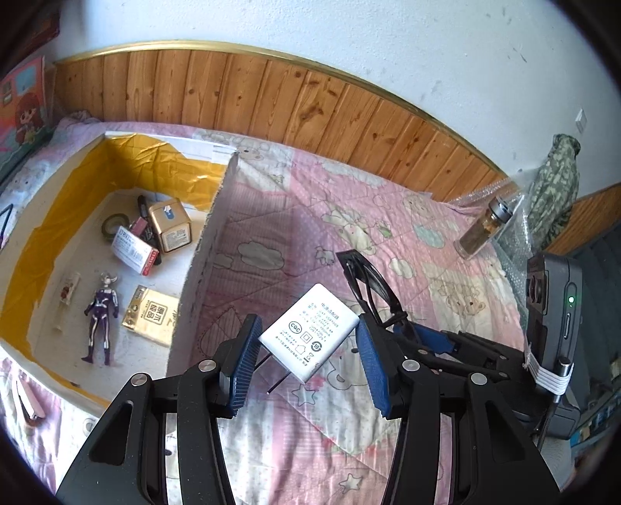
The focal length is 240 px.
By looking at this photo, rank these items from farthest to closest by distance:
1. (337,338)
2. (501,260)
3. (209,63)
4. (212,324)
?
(501,260)
(209,63)
(212,324)
(337,338)

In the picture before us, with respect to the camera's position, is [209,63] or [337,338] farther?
[209,63]

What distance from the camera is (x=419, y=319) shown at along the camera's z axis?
355mm

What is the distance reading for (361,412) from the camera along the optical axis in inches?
9.29

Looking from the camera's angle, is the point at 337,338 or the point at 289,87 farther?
the point at 289,87

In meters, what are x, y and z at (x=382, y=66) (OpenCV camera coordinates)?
(0.170, -0.432, 0.396)

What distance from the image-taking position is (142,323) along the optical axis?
194 mm

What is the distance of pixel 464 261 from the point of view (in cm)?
52.8

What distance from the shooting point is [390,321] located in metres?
0.177

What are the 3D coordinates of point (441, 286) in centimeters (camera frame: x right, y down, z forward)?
(27.2, 5.9, 42.9)

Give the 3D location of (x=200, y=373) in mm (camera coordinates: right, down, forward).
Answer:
(-37, 40, 71)

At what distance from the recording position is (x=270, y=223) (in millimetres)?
375

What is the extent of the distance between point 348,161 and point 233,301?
48.9cm

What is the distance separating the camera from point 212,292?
274mm

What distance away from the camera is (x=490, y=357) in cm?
13.5

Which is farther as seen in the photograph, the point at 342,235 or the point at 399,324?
the point at 342,235

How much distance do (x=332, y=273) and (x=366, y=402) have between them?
191 millimetres

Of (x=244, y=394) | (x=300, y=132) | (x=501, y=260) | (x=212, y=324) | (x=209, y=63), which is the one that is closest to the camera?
(x=244, y=394)

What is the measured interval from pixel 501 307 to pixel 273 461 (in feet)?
2.051

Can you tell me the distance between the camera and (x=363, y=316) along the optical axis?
0.112 meters

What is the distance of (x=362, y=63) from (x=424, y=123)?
0.734 feet

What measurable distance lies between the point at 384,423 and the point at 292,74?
0.642 meters

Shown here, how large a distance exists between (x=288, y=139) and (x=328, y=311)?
0.540 m
